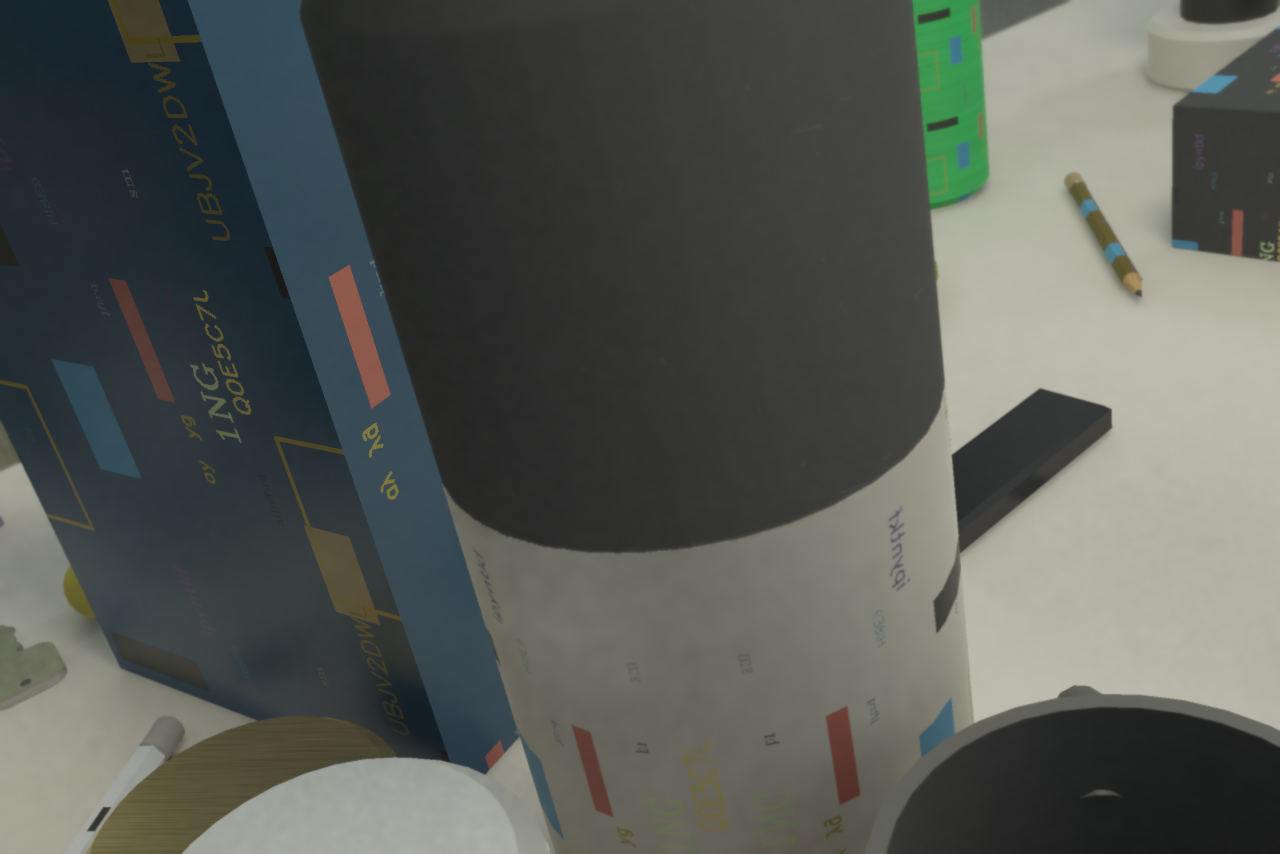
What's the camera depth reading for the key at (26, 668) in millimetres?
Roughly 474mm.
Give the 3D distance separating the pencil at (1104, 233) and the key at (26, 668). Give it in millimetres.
Roughly 479mm.
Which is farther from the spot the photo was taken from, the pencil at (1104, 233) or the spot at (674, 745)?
The pencil at (1104, 233).
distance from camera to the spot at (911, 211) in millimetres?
Roughly 194mm.
